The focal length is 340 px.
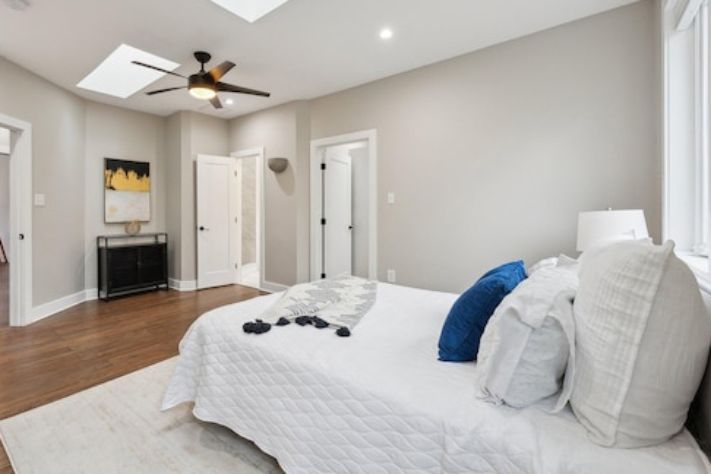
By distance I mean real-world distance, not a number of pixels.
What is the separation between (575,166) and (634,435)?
8.00 feet

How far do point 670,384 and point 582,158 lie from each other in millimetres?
2381

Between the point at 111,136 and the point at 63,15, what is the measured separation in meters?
2.47

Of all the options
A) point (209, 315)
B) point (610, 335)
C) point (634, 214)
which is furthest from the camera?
point (634, 214)

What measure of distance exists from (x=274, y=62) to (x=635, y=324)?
337 cm

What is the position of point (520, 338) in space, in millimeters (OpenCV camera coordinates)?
(492, 306, 1152)

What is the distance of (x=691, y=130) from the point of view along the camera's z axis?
2.21m

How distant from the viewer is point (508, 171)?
10.5 feet

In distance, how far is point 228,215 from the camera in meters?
5.26

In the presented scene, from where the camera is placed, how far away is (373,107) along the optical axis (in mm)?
3911

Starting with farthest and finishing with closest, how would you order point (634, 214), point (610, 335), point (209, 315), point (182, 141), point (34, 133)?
point (182, 141)
point (34, 133)
point (634, 214)
point (209, 315)
point (610, 335)

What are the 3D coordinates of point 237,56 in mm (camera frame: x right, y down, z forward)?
(-1149, -1742, 3054)

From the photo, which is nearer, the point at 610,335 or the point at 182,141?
the point at 610,335

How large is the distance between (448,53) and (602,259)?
2794 mm

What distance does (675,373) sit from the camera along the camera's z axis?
971 mm

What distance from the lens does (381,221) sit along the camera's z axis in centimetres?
397

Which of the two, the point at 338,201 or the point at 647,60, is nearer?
the point at 647,60

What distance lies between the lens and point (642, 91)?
2.65 metres

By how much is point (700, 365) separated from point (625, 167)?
2.28m

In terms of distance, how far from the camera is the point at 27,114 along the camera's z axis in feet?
10.2

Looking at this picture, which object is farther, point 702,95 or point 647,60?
point 647,60

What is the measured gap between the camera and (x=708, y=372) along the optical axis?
3.37 ft

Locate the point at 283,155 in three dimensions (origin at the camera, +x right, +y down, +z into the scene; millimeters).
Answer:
(-1052, -1155, 4634)
